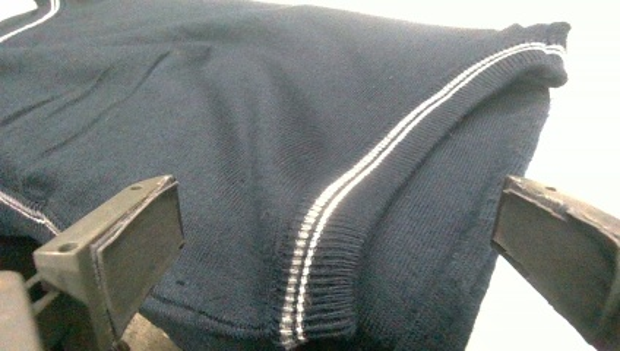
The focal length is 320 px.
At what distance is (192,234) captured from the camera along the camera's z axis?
0.137 m

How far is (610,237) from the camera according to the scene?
61 millimetres

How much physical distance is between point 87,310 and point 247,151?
0.392 feet

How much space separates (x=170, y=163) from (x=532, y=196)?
16.3 centimetres

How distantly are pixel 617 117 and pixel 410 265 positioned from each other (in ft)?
0.591

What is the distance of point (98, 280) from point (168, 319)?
2.33 inches

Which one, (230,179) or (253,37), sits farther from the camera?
(253,37)

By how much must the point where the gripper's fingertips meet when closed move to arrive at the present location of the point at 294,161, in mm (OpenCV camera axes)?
(-17, -14, 53)

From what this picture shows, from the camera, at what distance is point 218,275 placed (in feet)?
0.389

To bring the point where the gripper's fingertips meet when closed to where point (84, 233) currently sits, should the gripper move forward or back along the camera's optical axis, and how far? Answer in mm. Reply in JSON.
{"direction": "back", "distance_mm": 51}

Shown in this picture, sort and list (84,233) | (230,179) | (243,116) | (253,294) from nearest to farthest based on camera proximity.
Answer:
(84,233)
(253,294)
(230,179)
(243,116)

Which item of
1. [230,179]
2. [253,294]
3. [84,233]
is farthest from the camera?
[230,179]

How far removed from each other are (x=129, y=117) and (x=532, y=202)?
21.5 cm

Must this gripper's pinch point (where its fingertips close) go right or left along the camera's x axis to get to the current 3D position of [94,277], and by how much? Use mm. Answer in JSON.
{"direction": "left", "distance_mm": 49}

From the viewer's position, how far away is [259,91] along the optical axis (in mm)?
203

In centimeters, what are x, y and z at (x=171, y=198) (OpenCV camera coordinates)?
(-3.6, 0.6, 8.4)

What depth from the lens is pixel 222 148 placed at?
0.576 ft

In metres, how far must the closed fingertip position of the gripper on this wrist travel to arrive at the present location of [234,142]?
0.085

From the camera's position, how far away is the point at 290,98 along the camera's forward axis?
0.650 ft

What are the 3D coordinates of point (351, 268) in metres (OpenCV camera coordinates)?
(0.014, 0.030, 0.103)

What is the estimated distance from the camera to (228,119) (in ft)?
0.621

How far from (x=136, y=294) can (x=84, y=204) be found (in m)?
0.121

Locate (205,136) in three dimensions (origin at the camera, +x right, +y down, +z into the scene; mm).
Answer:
(-60, -22, 183)

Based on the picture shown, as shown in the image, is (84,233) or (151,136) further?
(151,136)

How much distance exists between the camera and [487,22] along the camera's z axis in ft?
0.919

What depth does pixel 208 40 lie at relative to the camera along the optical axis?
25.5 cm

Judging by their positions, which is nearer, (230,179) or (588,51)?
(230,179)
